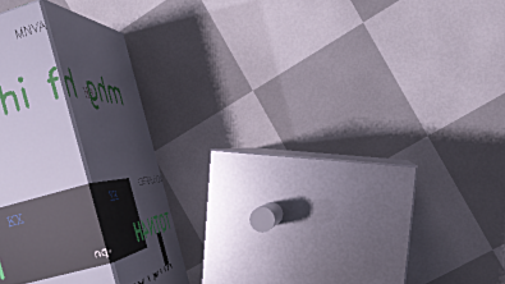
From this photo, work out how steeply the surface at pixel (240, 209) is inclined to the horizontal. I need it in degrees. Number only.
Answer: 0
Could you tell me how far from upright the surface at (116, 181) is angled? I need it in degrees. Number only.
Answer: 0
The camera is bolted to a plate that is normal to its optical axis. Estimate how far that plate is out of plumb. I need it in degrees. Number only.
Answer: 78
